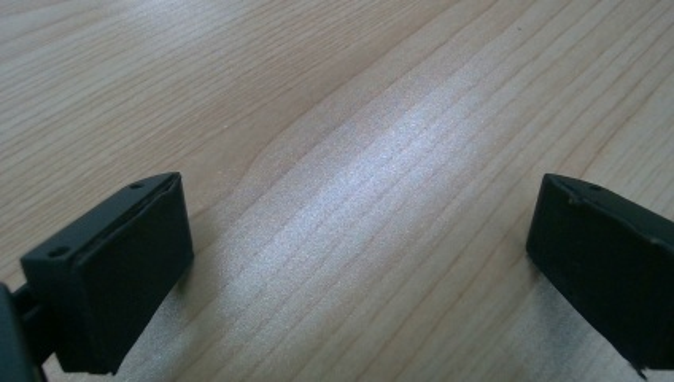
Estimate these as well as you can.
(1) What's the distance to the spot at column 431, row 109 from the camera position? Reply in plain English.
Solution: From where the picture was taken, the spot at column 431, row 109 is about 4.5 in away.
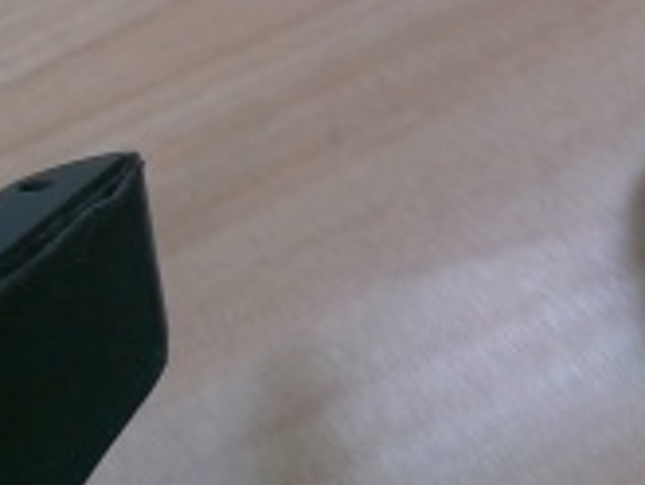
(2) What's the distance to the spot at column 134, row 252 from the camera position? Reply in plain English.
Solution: From where the picture was taken, the spot at column 134, row 252 is about 3.4 in away.
